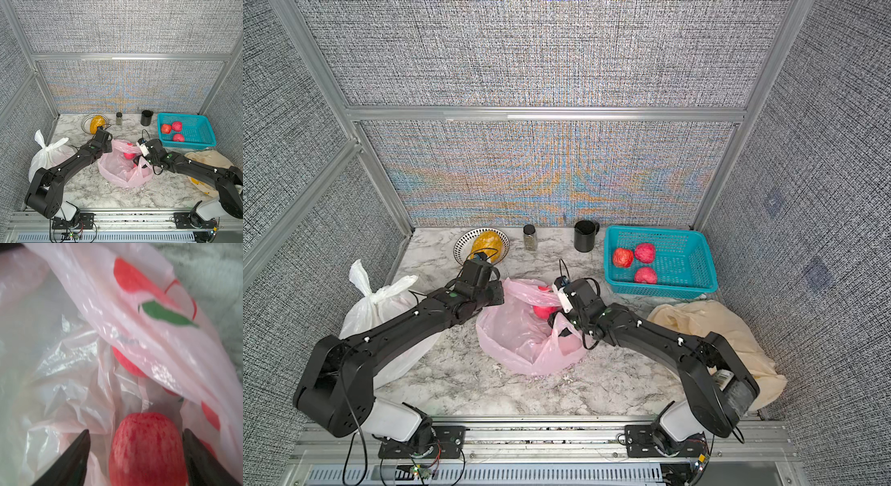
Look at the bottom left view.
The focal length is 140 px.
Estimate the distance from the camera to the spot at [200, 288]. Around 19.4 centimeters.
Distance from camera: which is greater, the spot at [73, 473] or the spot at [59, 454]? The spot at [59, 454].
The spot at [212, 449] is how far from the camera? Around 9.7 centimeters.
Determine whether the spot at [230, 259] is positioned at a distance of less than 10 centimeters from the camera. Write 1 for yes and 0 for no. 0
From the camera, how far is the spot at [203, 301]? Around 18.9 centimeters.
